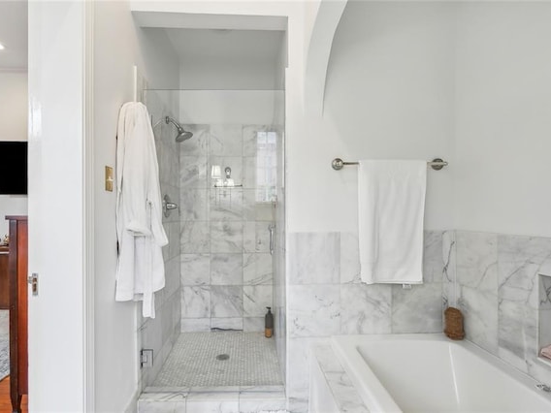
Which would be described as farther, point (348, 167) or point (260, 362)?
point (260, 362)

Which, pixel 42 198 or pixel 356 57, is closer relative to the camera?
pixel 42 198

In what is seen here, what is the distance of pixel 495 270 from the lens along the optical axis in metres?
1.68

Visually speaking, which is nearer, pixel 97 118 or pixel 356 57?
pixel 97 118

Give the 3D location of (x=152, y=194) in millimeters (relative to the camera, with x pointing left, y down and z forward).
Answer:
(684, -67, 1762)

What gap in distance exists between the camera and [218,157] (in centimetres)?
268

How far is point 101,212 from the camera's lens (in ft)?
4.96

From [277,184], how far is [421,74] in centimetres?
115

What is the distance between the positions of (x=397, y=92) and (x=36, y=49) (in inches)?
73.9

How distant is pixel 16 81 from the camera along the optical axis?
3716 millimetres

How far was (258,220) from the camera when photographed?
2.77m

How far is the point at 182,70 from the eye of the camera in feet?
10.2

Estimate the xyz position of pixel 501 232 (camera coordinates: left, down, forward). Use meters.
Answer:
(-1.16, 0.13, 1.66)

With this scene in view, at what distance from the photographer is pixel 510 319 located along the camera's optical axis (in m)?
1.58

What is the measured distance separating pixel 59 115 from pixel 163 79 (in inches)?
56.6

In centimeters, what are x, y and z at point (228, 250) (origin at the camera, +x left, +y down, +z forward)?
(43, 40, 288)

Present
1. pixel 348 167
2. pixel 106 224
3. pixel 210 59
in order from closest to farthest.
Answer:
pixel 106 224 < pixel 348 167 < pixel 210 59

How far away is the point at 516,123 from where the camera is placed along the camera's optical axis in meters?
1.59

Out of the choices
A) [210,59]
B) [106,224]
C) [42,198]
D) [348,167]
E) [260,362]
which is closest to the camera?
[42,198]

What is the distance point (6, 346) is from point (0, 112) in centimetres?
266

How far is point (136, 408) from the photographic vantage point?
186cm

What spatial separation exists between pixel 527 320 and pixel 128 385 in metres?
2.09

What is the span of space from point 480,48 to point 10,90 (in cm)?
470
